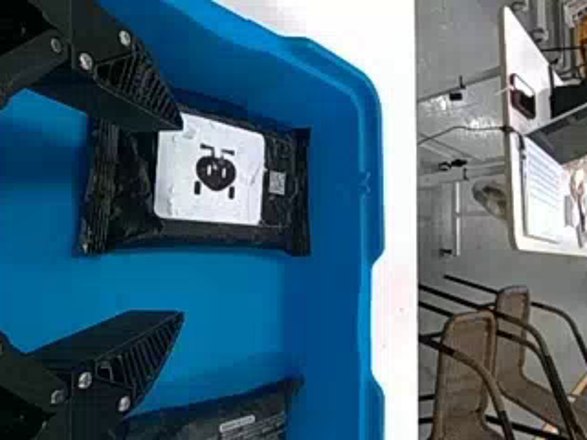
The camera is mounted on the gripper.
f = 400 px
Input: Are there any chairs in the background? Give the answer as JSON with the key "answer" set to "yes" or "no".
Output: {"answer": "yes"}
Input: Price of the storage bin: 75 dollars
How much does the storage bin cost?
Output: 75 dollars
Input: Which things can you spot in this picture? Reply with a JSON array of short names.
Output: ["blue bin", "black packages", "black gripper fingers", "white table", "chairs", "laptop"]
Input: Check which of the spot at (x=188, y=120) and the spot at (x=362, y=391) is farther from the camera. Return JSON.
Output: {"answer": "spot at (x=362, y=391)"}
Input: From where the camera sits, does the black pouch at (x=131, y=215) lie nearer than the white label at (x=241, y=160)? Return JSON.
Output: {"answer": true}
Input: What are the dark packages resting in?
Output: They are resting in a blue plastic bin.
